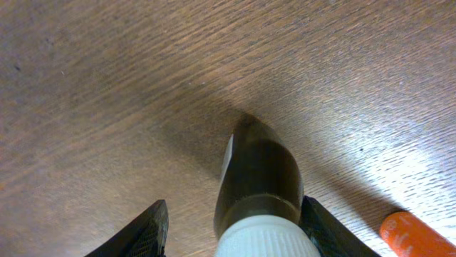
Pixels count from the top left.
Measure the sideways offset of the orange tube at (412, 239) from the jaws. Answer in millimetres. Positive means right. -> 113
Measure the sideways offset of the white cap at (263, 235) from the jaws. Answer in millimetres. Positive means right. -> 11
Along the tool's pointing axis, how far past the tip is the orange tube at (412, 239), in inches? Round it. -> 1
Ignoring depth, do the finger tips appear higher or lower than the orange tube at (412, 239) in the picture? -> higher
